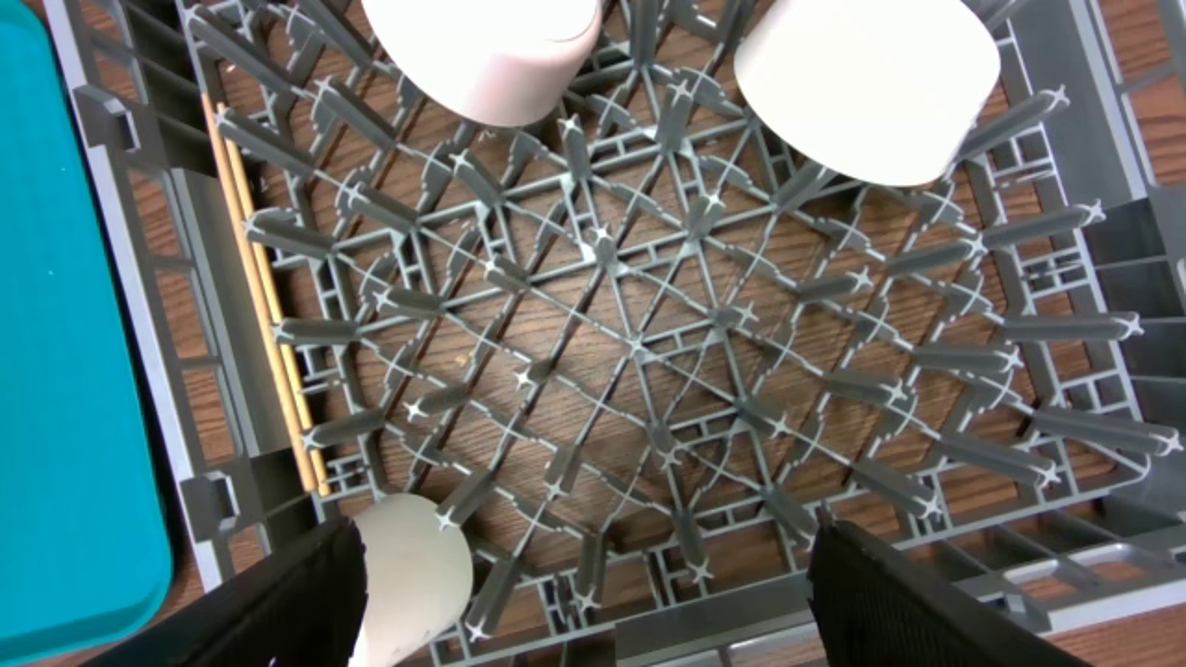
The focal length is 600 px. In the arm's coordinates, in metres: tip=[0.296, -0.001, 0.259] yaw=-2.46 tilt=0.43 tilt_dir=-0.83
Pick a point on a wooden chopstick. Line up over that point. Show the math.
Wooden chopstick: pixel (232, 195)
Where the gripper would land: (602, 392)
Offset right in the picture ≈ -0.216 m
Offset up in the picture ≈ 0.115 m
Picture right, in the arm's axes = (cos(yaw), sin(yaw)) = (cos(-2.46), sin(-2.46)) = (-0.777, -0.630)
Picture up, in the arm's axes = (-sin(yaw), cos(yaw)) = (0.630, -0.777)
Move = offset right × picture right + offset up × picture up = -0.216 × (-0.777, -0.630) + 0.115 × (0.630, -0.777) = (0.240, 0.047) m
Goal = tip + move = (0.296, -0.001) + (0.240, 0.047) = (0.536, 0.046) m
Distance to move = √(0.240² + 0.047²) = 0.245 m
Lined up before moving (within 0.02 m)? 0.245 ≥ 0.02, so no
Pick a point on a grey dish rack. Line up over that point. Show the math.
Grey dish rack: pixel (1064, 149)
Where the gripper would land: (602, 392)
Offset right in the picture ≈ 0.252 m
Offset up in the picture ≈ 0.137 m
Picture right, in the arm's axes = (cos(yaw), sin(yaw)) = (cos(-2.46), sin(-2.46)) = (-0.777, -0.630)
Picture up, in the arm's axes = (-sin(yaw), cos(yaw)) = (0.630, -0.777)
Move = offset right × picture right + offset up × picture up = 0.252 × (-0.777, -0.630) + 0.137 × (0.630, -0.777) = (-0.109, -0.265) m
Goal = tip + move = (0.296, -0.001) + (-0.109, -0.265) = (0.187, -0.266) m
Distance to move = √((-0.109)² + (-0.265)²) = 0.287 m
Lined up before moving (within 0.02 m)? 0.287 ≥ 0.02, so no
